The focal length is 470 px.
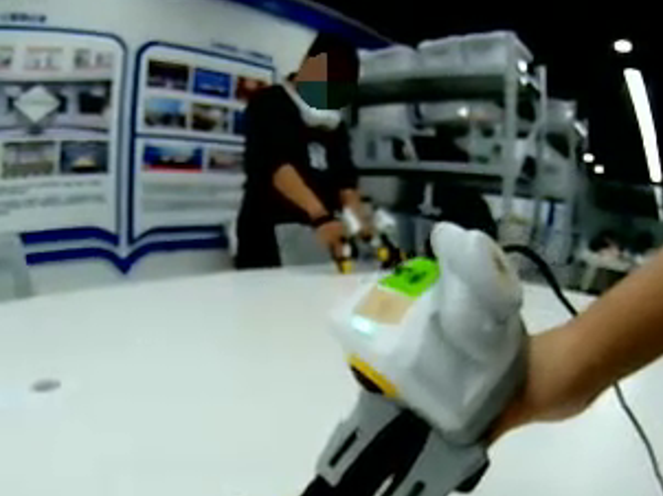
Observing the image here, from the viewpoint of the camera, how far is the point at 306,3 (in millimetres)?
2986

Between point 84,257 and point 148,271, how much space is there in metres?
0.38

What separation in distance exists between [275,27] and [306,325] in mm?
2588

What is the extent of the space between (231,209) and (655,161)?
3.84 meters

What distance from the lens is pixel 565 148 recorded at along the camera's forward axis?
10.458ft

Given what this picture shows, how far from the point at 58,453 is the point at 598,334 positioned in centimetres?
41.1

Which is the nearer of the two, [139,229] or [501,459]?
[501,459]

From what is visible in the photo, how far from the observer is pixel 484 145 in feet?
8.11

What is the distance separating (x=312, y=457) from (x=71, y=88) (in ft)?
7.26

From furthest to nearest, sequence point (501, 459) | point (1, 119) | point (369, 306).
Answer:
point (1, 119), point (501, 459), point (369, 306)

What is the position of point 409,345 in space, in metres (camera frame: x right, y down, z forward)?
(0.029, 0.036, 0.169)

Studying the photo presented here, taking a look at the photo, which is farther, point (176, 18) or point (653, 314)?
point (176, 18)

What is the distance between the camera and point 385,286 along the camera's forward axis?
194 mm

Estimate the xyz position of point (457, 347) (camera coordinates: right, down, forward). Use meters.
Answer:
(0.049, 0.037, 0.171)

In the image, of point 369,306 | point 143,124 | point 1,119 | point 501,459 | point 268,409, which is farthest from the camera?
point 143,124

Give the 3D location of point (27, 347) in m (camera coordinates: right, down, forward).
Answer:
(-0.457, 0.131, 0.582)

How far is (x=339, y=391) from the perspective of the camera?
1.709 feet

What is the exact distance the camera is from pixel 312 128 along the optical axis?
67.24 inches

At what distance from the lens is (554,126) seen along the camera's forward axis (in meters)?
3.13

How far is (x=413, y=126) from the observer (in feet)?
12.12

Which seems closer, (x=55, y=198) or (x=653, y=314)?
(x=653, y=314)

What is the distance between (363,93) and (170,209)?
153.7 cm

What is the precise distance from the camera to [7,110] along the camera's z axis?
5.571ft
